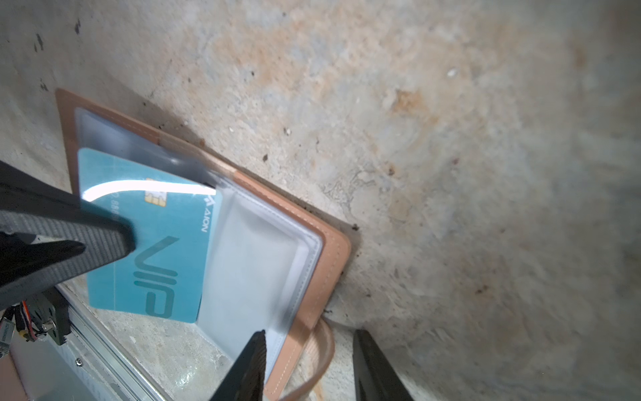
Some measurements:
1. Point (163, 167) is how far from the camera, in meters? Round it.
0.11
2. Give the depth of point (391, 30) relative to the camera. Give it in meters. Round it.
0.06
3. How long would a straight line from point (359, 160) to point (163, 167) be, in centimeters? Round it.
9
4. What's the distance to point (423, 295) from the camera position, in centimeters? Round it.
8
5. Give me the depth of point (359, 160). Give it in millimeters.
78
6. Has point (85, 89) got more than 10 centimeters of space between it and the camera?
yes
